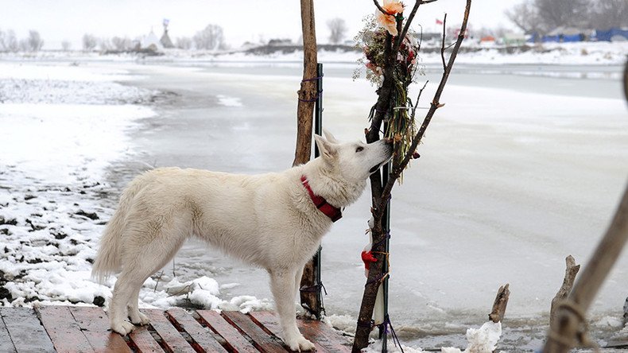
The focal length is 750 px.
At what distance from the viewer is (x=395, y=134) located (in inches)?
173

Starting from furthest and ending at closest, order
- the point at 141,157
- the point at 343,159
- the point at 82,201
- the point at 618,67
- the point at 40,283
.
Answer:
the point at 618,67 > the point at 141,157 > the point at 82,201 > the point at 40,283 > the point at 343,159

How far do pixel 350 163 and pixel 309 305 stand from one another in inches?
58.7

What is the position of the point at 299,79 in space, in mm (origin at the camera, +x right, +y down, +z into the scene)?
(-657, -4314, 33719)

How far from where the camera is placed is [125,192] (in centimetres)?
479

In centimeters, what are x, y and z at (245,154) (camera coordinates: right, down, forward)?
(-119, -38, 1307)

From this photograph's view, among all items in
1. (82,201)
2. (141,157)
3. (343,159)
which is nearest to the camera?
(343,159)

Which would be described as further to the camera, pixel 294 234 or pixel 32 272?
pixel 32 272

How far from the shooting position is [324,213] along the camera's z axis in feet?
15.0

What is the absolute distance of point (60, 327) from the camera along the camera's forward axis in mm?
4711

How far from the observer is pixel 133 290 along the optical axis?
4688mm

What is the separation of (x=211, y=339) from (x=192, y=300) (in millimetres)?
1287

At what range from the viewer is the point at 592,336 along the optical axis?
555 cm

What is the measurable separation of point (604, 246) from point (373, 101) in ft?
70.2

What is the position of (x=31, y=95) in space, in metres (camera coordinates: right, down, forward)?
(-9.46, -2.73, 25.27)

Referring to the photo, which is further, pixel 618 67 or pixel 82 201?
pixel 618 67

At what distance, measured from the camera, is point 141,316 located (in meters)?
4.96

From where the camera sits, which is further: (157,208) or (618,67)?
(618,67)

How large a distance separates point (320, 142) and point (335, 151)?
0.11 meters

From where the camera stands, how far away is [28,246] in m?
6.87

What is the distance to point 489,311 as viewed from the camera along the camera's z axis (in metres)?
6.02

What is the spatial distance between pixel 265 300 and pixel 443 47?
2.77 meters

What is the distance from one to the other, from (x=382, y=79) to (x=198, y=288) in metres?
2.57
